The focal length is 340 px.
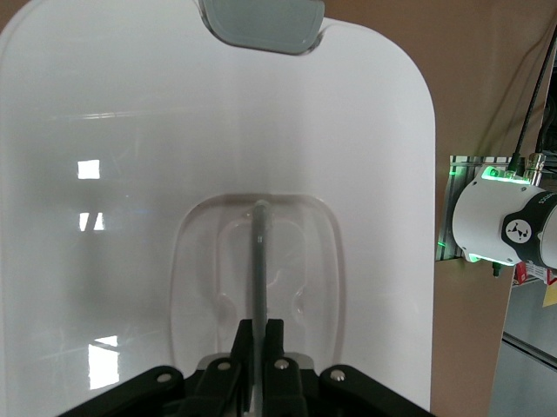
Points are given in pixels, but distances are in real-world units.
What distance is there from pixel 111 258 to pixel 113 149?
0.086 meters

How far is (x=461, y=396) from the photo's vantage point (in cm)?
76.2

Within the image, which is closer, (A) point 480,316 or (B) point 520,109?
(B) point 520,109

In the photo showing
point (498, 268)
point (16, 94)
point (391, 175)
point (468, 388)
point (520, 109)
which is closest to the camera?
point (16, 94)

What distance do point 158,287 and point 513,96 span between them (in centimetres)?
70.7

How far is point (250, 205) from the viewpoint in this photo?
0.312m

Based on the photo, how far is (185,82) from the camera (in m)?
0.256

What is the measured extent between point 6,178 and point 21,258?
0.054 metres

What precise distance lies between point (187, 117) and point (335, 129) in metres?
0.126

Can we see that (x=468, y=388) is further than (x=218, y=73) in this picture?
Yes

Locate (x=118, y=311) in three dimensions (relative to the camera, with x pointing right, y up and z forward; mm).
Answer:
(-145, -89, 299)

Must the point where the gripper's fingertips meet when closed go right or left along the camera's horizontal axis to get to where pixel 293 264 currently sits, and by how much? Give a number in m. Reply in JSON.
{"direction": "right", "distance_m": 0.022}

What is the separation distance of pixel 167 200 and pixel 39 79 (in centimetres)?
12.0

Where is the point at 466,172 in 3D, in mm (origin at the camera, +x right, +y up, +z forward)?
(338, 73, 614)

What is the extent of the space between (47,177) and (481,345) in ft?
2.877

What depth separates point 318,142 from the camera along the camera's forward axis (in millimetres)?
297

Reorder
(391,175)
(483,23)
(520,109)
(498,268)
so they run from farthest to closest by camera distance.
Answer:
(498,268), (520,109), (483,23), (391,175)

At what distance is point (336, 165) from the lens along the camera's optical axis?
11.81 inches

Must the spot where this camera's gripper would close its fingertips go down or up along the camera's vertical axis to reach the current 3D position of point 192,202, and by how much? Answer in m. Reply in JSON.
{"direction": "up", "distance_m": 0.070}

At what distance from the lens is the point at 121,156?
24.9 centimetres

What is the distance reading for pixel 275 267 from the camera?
1.054ft

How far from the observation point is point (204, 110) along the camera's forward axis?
0.873ft

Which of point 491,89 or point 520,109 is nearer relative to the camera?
point 491,89

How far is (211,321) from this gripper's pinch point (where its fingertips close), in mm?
153

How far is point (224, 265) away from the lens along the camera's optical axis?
30.5 centimetres

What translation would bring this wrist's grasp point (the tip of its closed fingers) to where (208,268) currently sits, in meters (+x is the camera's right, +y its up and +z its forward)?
(-0.055, 0.012, 0.138)

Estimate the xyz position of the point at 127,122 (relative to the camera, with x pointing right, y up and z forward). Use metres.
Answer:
(-0.113, 0.066, 0.246)
